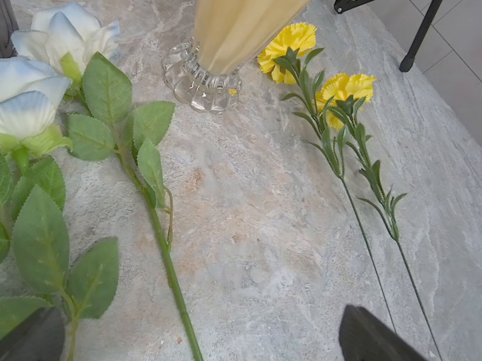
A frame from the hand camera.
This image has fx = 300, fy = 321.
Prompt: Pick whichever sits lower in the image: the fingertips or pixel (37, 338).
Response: pixel (37, 338)

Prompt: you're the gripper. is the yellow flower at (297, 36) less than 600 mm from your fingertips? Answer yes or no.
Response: yes

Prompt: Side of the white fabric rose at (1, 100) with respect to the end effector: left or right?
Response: left

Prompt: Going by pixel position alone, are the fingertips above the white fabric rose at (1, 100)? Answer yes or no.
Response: no

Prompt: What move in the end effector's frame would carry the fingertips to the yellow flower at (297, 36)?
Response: right: 10.9 cm, up: 3.3 cm, forward: 30.5 cm

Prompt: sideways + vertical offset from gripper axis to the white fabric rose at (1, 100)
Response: left: 12.1 cm, up: 2.8 cm

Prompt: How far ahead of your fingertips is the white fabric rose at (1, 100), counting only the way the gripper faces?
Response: 11.0 cm

